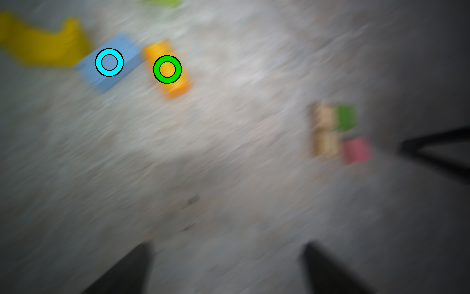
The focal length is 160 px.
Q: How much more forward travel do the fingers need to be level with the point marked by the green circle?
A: ~0.146 m.
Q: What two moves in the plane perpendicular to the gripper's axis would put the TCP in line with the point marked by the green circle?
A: Left 0.065 m; up 0.086 m.
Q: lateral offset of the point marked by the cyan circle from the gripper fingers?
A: Left 0.120 m.
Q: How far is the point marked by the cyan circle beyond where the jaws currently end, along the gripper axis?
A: ~0.135 m.
